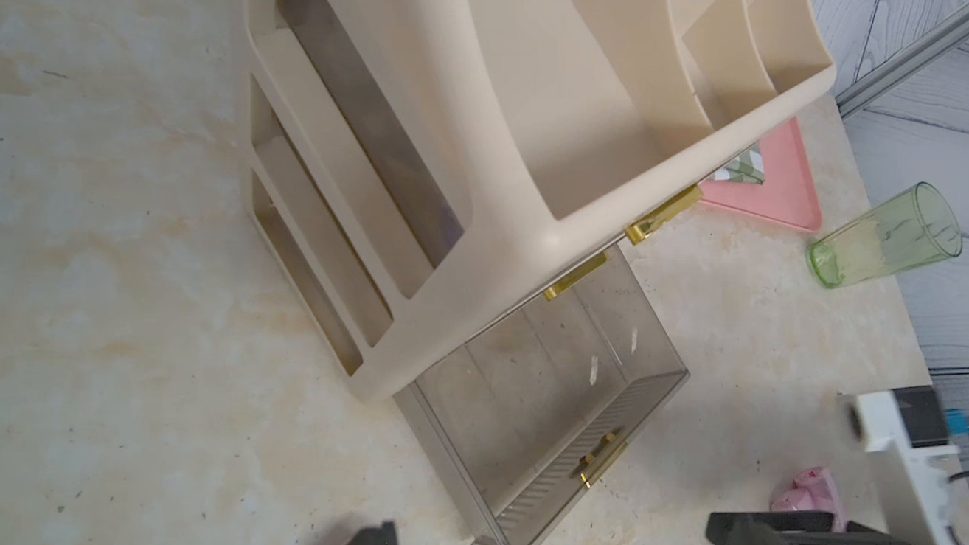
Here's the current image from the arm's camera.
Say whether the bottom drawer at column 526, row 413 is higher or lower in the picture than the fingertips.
higher
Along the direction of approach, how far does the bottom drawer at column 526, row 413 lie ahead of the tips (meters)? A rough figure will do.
0.22
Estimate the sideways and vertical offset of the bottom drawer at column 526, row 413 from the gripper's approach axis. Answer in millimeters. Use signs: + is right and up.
(-18, -176)
